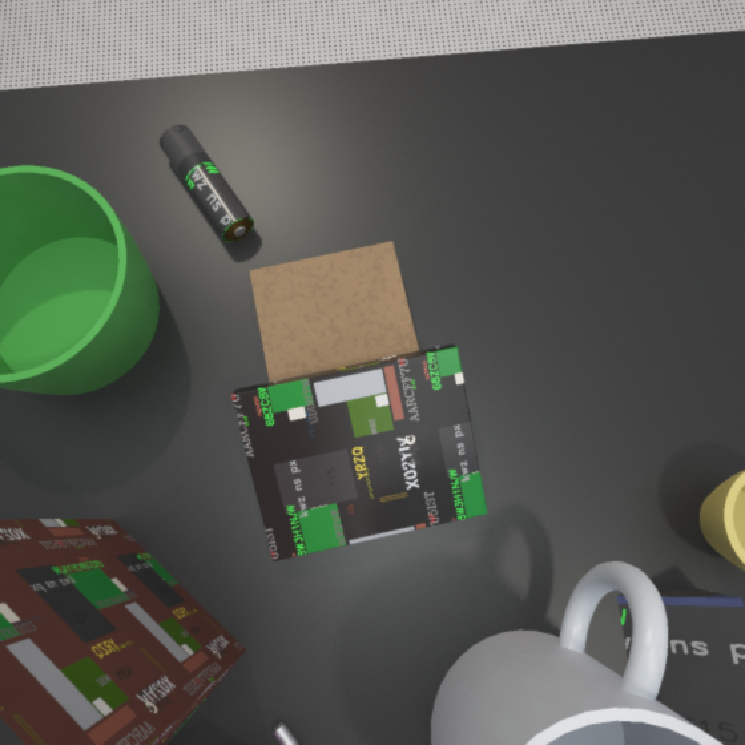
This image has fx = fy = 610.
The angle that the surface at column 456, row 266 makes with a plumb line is 90°.
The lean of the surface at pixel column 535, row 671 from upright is 0°.
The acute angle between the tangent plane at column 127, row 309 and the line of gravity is 4°.
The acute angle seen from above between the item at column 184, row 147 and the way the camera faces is 31°.
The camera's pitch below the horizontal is 76°.
